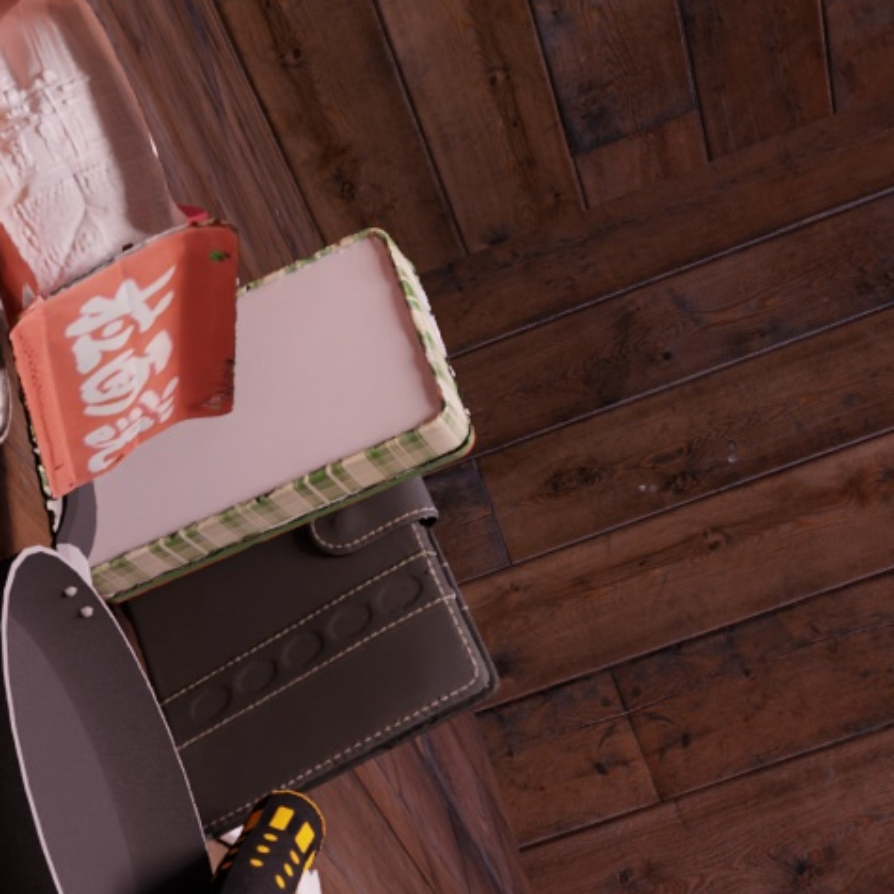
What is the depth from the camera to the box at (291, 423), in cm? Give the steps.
Opposite edges: (87, 553), (459, 394)
Actual size across the view ~ 19.3 cm
Size in pixels = sqrt((459 - 87)**2 + (553 - 394)**2) = 405 px
Focal length ~ 1730 px
Depth = focal length * actual size / size in pixels = 1730 * 19.3 / 405 = 82.4 cm
